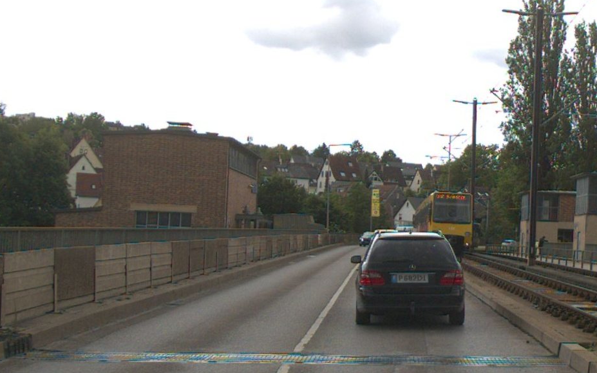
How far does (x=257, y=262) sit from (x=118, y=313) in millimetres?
21359

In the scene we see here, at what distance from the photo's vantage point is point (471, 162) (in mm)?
66429

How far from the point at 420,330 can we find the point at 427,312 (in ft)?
0.95

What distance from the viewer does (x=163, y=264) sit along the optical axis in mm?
23116

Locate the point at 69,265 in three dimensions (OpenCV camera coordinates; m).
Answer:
(-3.44, 1.15, 16.25)

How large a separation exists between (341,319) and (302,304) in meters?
3.85

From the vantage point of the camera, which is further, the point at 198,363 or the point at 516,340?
the point at 516,340

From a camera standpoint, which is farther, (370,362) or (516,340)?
(516,340)

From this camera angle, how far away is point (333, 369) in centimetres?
1108

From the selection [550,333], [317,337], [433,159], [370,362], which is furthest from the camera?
[433,159]

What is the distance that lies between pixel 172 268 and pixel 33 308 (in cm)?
934

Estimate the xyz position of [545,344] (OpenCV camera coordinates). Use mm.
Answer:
(3241, 1984, 13404)

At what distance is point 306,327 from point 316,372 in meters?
5.20

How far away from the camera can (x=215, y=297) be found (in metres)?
22.4

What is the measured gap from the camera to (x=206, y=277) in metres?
26.6

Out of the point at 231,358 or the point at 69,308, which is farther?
the point at 69,308

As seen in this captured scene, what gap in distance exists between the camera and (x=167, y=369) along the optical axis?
11.0 m

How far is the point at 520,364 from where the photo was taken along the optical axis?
11.6 m

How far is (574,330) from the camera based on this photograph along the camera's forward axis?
13.8m

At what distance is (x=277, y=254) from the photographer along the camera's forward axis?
47.5 meters

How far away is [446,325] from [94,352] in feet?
19.8

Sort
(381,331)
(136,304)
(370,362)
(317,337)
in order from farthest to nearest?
(136,304) → (381,331) → (317,337) → (370,362)

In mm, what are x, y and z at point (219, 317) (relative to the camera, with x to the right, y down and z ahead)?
(-1314, 2098, 17581)
